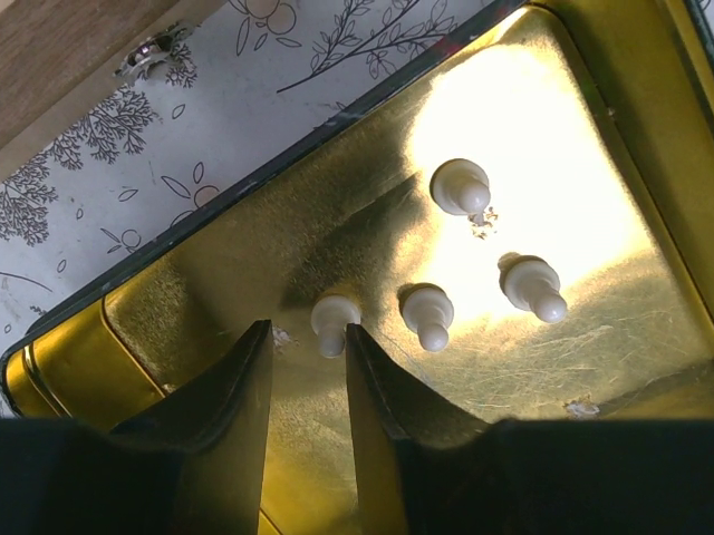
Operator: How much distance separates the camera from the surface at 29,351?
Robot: About 11.7 centimetres
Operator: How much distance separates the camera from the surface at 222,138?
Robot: About 14.7 centimetres
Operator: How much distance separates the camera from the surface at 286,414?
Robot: About 17.2 centimetres
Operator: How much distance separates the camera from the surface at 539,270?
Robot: About 14.6 centimetres
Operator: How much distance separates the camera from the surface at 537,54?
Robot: About 13.4 centimetres
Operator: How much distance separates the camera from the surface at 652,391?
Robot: About 16.3 centimetres
